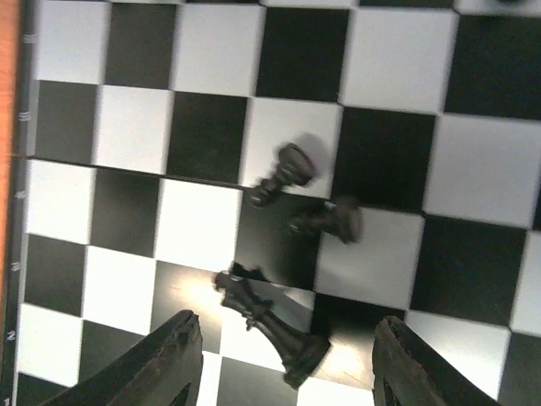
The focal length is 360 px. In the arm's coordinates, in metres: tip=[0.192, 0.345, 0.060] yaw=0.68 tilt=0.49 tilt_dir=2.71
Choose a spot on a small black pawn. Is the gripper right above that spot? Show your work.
Small black pawn: at (296, 168)
Where the gripper would land: (312, 294)
Offset right in the picture ≈ -0.003 m
Offset up in the picture ≈ 0.044 m
Picture right, in the arm's axes = (cos(yaw), sin(yaw)) = (cos(0.68), sin(0.68)) = (0.778, 0.629)
Picture up, in the arm's axes = (-sin(yaw), cos(yaw)) = (-0.629, 0.778)
Move = offset right × picture right + offset up × picture up = -0.003 × (0.778, 0.629) + 0.044 × (-0.629, 0.778) = (-0.030, 0.032) m
Target = tip + move = (0.192, 0.345) + (-0.030, 0.032) = (0.162, 0.377) m
Length of the move = √((-0.030)² + 0.032²) = 0.044 m
Lined up (within 0.02 m)? 0.044 ≥ 0.02, so no
